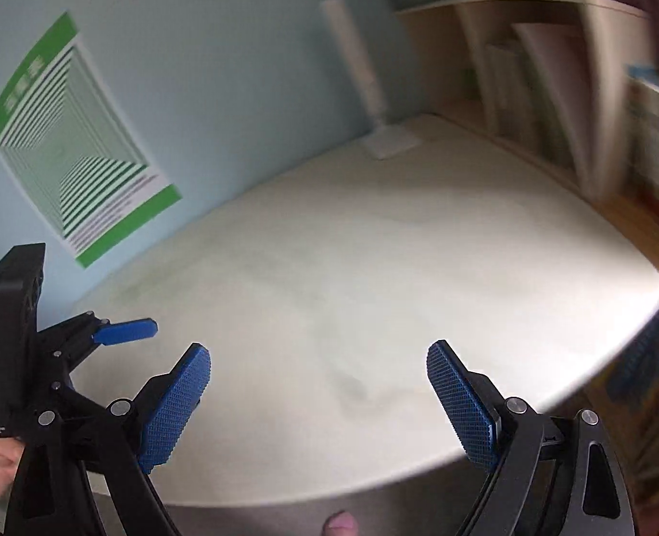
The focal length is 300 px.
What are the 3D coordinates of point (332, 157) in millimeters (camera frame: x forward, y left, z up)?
(625, -8, 245)

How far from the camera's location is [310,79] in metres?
0.561

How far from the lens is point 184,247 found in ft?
2.036

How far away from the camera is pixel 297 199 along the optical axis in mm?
550

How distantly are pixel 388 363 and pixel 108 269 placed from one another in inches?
35.89

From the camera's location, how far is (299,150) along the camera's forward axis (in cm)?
66.5

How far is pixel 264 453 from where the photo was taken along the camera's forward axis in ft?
0.775

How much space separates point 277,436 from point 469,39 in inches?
24.30

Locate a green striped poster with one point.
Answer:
(74, 137)

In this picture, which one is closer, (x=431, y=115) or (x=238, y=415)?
(x=238, y=415)

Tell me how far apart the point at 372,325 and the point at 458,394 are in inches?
8.35

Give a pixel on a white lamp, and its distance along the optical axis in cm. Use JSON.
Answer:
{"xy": [362, 74], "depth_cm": 49.5}

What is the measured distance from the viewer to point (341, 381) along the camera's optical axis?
266 mm

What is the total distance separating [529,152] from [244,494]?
596 mm

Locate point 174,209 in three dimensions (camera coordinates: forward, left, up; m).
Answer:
(0.692, 0.409, 0.156)

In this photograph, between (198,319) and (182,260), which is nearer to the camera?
(198,319)

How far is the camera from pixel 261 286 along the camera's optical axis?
1.350ft

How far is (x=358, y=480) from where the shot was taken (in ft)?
0.633

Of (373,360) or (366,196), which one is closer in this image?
(373,360)
